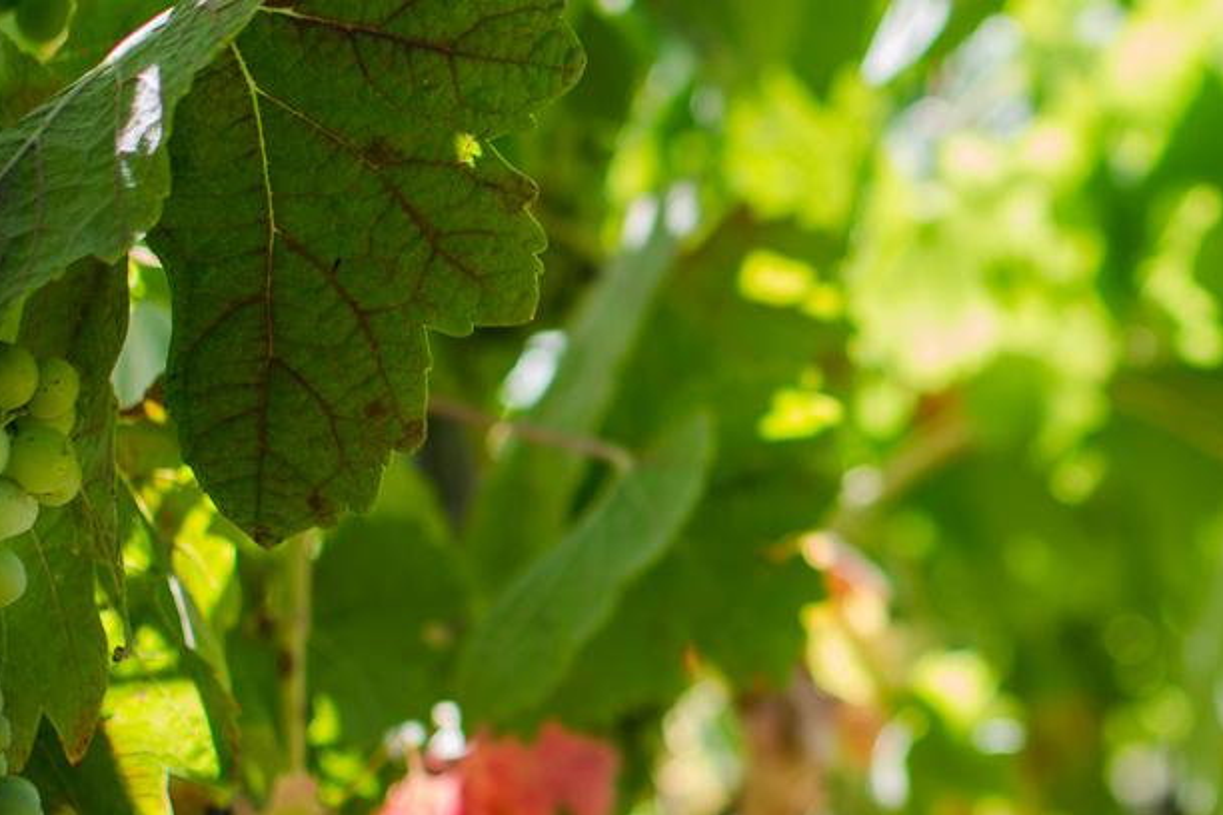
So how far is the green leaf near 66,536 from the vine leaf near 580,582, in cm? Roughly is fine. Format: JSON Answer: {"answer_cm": 22}
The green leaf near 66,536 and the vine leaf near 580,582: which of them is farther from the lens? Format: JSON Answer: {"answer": "vine leaf"}
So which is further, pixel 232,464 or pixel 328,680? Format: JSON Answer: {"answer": "pixel 328,680"}
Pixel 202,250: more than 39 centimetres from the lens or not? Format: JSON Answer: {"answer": true}
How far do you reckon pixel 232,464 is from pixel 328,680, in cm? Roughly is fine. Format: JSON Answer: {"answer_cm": 24}
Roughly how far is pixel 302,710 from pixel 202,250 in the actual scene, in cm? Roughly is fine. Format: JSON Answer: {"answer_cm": 24}
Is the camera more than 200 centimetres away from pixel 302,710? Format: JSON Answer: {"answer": false}
